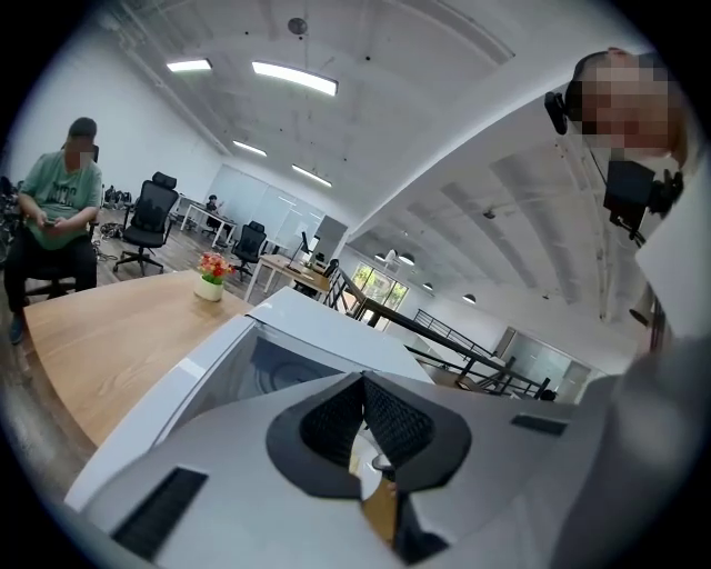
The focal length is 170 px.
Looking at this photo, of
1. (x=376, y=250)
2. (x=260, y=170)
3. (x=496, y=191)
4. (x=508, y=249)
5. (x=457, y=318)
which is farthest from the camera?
(x=376, y=250)

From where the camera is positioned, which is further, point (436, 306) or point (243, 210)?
point (436, 306)

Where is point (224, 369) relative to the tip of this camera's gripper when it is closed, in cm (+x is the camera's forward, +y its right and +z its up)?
(3.8, -15.7, -4.0)

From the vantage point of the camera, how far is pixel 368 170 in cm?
365.7

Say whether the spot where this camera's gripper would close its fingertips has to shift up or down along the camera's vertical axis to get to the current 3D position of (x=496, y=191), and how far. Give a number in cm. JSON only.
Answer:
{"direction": "up", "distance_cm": 169.9}

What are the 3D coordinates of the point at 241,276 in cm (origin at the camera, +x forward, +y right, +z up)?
(271.7, -213.3, 19.5)

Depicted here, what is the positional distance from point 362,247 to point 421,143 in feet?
15.863

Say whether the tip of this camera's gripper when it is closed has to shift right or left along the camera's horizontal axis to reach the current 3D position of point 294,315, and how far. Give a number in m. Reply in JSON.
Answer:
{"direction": "left", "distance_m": 0.144}

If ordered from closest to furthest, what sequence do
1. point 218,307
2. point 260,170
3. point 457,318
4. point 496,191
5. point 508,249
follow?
point 218,307
point 496,191
point 508,249
point 260,170
point 457,318

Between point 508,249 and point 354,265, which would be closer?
point 508,249

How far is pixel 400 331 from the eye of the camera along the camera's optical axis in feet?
21.565

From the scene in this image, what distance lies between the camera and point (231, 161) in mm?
3797

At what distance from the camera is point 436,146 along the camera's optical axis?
6.870 ft

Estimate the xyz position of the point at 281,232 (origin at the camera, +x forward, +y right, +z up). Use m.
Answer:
(4.838, -2.382, 1.685)

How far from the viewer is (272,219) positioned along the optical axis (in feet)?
15.281

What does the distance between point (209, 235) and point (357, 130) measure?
15.607ft

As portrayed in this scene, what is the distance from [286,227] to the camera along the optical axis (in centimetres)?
484.5

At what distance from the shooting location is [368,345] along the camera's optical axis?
400 mm

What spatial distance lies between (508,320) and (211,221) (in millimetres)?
9980

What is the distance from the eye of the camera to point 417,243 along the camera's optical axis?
19.605 feet

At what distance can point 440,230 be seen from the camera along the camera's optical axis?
14.526ft

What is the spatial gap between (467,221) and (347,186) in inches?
142.43

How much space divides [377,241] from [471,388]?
639.1 cm

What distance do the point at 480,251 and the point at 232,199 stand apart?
751.5 cm

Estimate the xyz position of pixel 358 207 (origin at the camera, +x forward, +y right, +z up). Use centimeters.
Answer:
(526.5, 0.7, 264.6)

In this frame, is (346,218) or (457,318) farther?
(457,318)

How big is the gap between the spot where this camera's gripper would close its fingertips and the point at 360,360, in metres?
0.216
